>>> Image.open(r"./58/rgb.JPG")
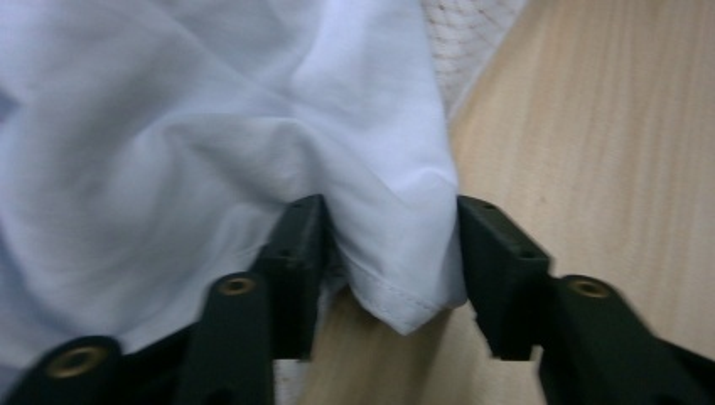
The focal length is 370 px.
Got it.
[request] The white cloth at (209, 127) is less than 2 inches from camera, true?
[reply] No.
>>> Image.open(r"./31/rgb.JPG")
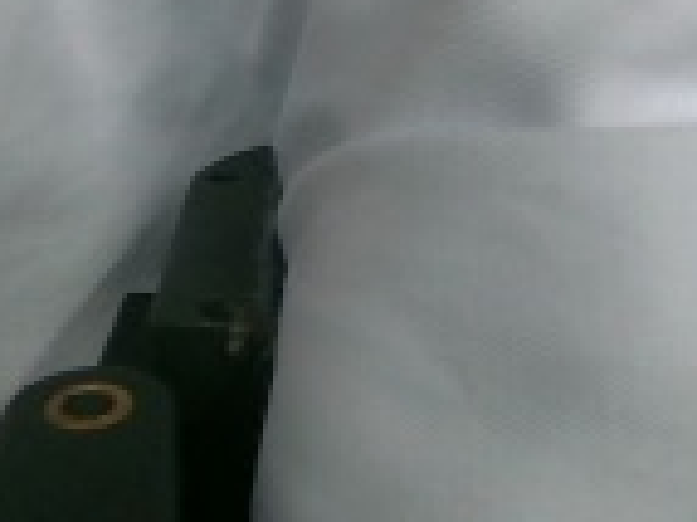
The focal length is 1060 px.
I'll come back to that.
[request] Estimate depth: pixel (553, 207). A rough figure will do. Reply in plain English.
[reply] Depth: 3 inches.
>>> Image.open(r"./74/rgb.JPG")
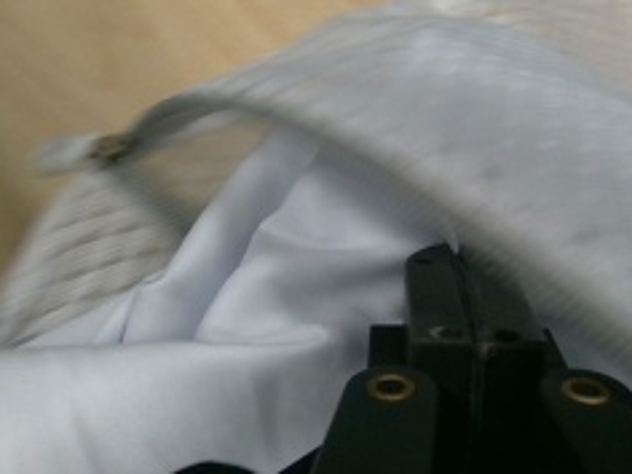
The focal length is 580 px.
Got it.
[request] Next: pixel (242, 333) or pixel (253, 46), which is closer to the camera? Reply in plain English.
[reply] Pixel (242, 333) is in front.
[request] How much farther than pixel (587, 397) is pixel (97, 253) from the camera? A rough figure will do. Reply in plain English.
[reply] by 3 inches
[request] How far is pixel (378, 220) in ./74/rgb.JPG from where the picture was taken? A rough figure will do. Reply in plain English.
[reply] Maybe 5 inches.
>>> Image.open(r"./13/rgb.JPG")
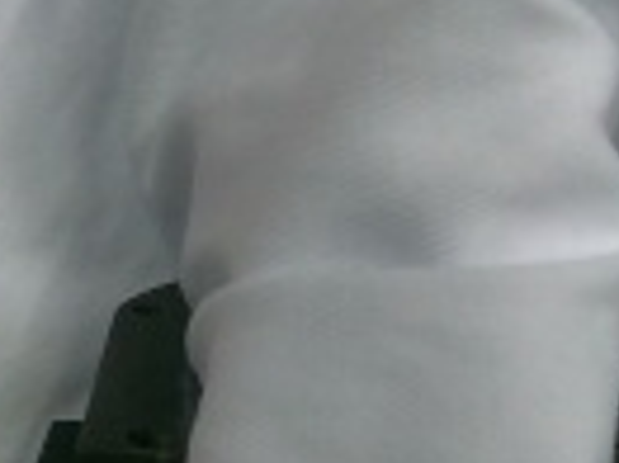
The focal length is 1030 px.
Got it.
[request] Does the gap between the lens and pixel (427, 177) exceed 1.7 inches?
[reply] Yes.
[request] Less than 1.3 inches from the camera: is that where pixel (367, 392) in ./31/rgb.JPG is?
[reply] No.
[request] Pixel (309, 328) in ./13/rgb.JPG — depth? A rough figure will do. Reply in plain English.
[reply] I'd estimate 3 inches.
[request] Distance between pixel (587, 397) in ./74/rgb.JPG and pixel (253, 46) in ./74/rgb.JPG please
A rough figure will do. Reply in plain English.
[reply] That's roughly 6 inches.
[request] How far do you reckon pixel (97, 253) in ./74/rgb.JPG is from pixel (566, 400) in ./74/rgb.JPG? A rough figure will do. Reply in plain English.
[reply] Somewhere around 4 inches.
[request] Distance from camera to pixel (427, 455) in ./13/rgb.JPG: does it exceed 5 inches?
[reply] No.
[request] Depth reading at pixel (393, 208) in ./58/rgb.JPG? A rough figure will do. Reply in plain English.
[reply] Depth: 4 inches.
